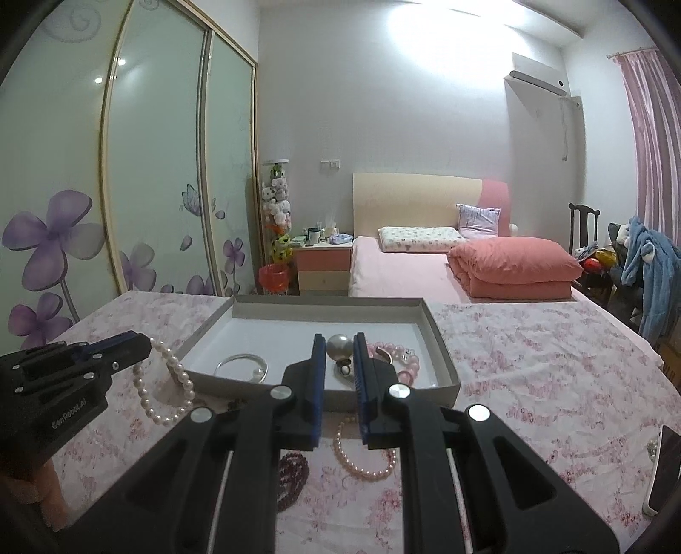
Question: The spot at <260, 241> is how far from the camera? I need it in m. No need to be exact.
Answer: 2.4

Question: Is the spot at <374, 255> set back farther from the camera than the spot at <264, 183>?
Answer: Nope.

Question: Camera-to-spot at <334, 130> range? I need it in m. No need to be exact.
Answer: 2.1

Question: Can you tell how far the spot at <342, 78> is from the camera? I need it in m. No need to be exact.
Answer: 1.9

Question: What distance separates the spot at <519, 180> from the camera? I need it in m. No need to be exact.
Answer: 2.0

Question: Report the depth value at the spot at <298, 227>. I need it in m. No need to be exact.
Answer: 2.4

